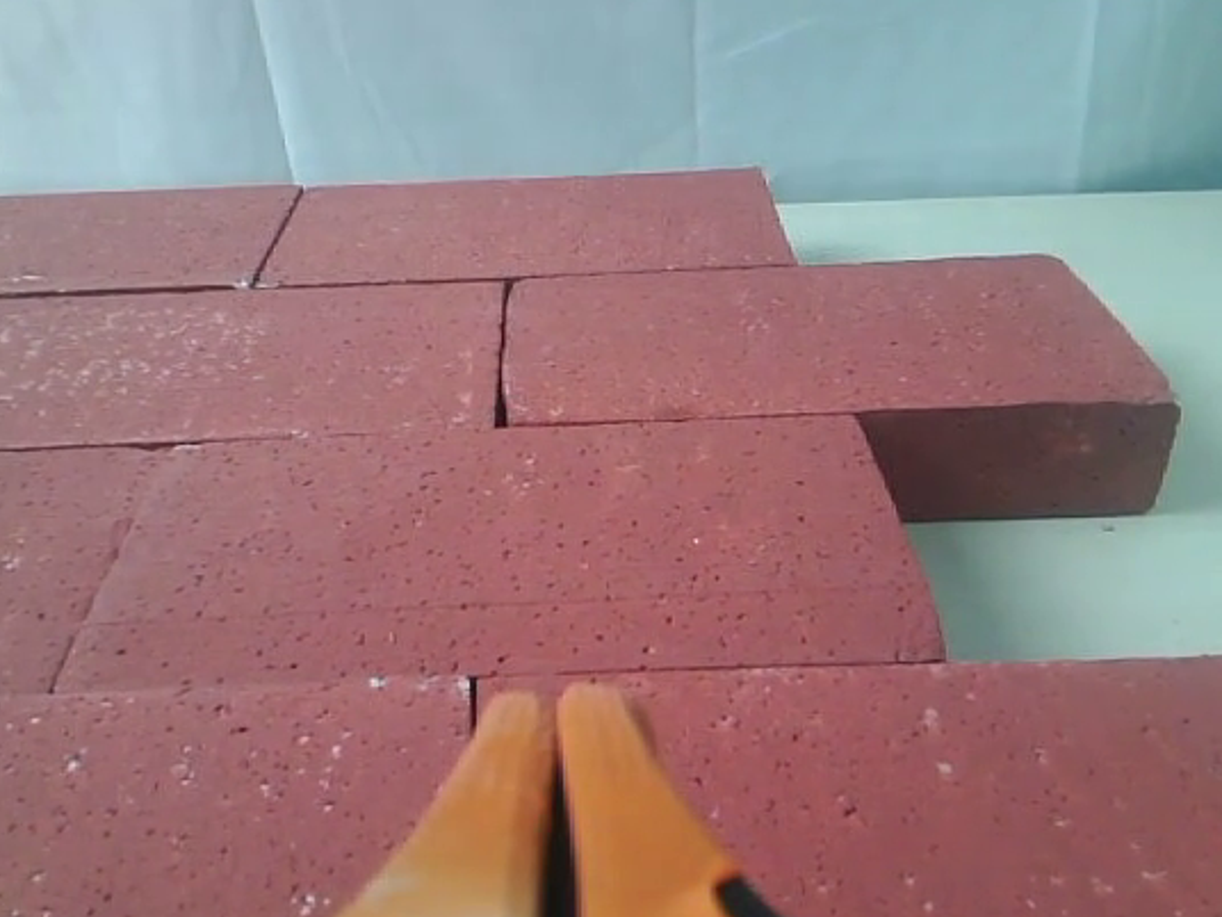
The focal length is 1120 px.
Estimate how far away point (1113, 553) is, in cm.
40.4
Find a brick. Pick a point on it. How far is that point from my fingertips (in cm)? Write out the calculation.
Where the fingertips would meet: pixel (561, 774), depth ≈ 12.0 cm
Brick: pixel (1004, 395), depth ≈ 39.5 cm
Ahead = object depth − fingertip depth = 39.5 − 12.0 = 27.5 cm
Right of the fingertips ≈ 15.4 cm
Down from the fingertips ≈ -6.0 cm
Straight-line distance = √(ahead² + right² + down²) = √(27.5² + 15.4² + (-6.0)²) = 32.1 cm
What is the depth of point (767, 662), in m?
0.30
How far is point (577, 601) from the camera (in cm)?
31.9
